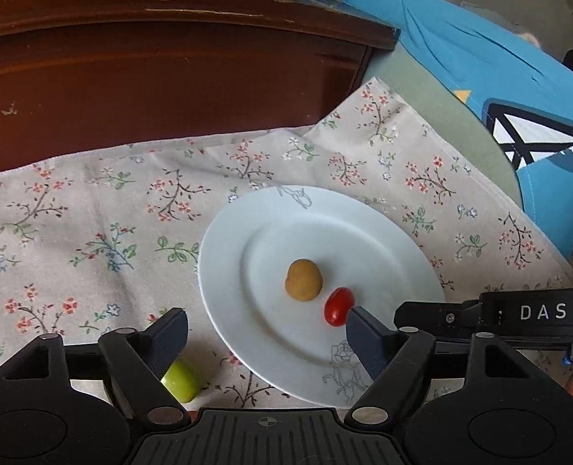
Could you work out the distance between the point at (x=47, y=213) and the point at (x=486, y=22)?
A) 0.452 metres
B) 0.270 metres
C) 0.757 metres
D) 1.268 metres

A

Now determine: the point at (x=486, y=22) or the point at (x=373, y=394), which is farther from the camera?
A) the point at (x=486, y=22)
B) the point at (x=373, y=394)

A

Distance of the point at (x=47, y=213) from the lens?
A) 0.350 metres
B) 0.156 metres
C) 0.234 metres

C

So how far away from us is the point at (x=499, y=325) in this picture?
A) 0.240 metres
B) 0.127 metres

B

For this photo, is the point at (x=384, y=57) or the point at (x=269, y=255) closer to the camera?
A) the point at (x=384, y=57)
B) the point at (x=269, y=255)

B

